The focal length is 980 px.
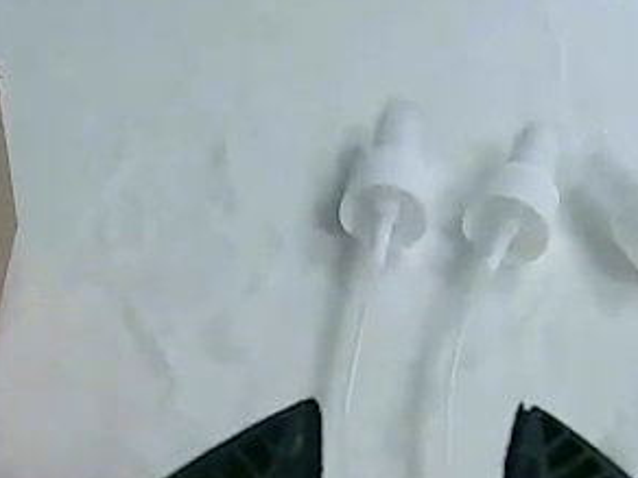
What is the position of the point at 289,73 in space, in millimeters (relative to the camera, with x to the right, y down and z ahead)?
(-9, -51, 310)

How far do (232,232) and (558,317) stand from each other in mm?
91

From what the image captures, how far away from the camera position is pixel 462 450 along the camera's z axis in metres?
0.232

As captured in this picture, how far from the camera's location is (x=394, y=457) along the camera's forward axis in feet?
0.751

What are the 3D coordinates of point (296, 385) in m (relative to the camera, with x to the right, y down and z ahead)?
(-0.006, 0.036, 0.238)

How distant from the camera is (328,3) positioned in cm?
33.6

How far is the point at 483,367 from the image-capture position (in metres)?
0.248

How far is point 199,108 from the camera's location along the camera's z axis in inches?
11.61

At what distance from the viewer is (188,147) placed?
0.284 metres

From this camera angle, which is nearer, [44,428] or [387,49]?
[44,428]

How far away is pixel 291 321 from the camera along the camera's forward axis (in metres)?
0.249

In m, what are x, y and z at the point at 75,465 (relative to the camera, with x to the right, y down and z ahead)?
(-0.053, 0.050, 0.218)

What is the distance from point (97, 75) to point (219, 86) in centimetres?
3.5

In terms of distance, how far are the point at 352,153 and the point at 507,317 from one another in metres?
0.070

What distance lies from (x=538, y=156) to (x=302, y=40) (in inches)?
3.37

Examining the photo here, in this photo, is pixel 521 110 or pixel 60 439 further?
pixel 521 110

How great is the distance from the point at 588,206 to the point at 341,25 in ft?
0.336

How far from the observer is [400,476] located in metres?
0.226

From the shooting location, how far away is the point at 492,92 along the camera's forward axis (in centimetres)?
31.8

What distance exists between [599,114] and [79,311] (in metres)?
0.177

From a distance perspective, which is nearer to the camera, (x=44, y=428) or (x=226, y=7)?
(x=44, y=428)
